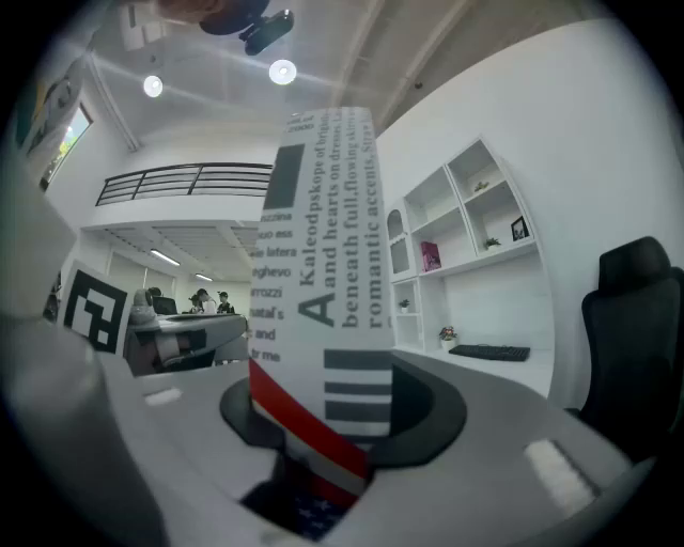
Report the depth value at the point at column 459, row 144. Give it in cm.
89.9 cm
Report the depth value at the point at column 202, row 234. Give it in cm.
256.1 cm
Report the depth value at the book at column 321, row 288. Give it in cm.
6.0 cm
